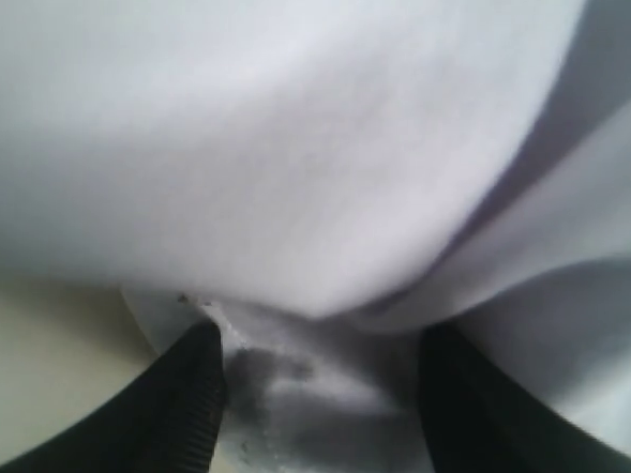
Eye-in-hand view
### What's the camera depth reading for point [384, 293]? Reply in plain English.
The distance between the lens and point [384, 293] is 118mm.

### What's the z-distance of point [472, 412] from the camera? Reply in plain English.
The camera's distance to point [472, 412] comes out to 88mm.

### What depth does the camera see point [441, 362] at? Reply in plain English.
Point [441, 362] lies at roughly 104mm from the camera.

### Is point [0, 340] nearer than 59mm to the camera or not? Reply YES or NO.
NO.

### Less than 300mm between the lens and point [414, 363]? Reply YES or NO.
YES.

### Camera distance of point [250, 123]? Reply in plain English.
Point [250, 123] sits 113mm from the camera.

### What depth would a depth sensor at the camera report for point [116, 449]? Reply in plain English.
The camera is separated from point [116, 449] by 71mm.

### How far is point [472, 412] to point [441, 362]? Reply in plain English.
The direct distance between point [472, 412] and point [441, 362] works out to 16mm.

